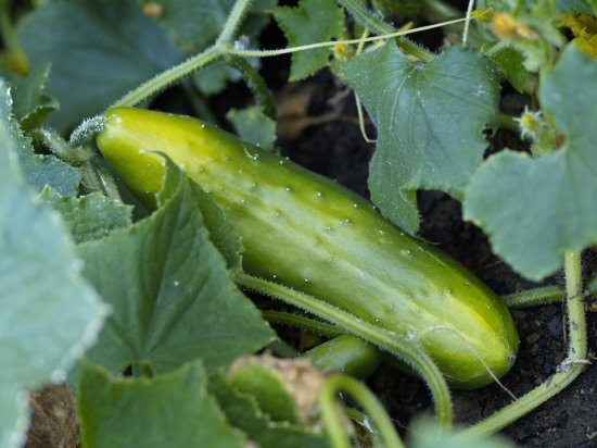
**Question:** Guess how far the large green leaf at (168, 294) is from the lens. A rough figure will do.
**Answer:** About 39cm from the camera.

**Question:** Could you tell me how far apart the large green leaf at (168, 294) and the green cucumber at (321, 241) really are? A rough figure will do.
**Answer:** Somewhere around 9cm.

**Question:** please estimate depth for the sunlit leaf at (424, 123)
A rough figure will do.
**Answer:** It's about 42cm away.

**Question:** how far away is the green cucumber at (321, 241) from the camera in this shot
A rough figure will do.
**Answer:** Around 46cm.

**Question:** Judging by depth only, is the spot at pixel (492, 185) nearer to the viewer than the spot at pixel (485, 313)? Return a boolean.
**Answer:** True

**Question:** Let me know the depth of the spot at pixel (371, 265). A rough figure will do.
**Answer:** I'd say 46cm.

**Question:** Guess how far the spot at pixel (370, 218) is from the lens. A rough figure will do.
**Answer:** Close to 47cm.

